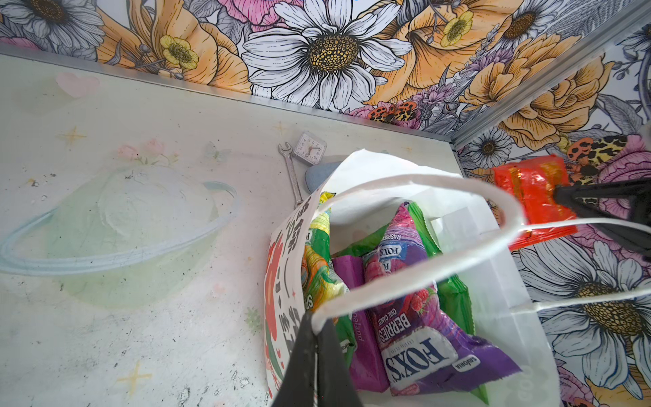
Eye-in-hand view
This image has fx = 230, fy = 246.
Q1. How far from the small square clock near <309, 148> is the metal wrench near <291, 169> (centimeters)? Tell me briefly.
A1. I get 5.9 cm.

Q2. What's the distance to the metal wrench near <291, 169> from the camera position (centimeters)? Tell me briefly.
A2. It's about 46.2 cm away.

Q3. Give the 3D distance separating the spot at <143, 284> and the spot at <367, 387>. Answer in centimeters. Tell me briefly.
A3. About 29.7 cm, straight-line.

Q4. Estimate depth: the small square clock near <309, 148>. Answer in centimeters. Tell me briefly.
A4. Estimated at 47.8 cm.

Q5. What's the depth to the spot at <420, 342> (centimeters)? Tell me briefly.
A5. It's roughly 19.6 cm from the lens.

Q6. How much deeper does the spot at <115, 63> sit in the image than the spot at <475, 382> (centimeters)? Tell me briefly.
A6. The spot at <115, 63> is 23.9 cm farther back.

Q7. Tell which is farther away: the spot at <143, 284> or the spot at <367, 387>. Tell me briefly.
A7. The spot at <143, 284> is farther.

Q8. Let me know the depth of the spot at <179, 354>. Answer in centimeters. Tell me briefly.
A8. I'd estimate 28.8 cm.

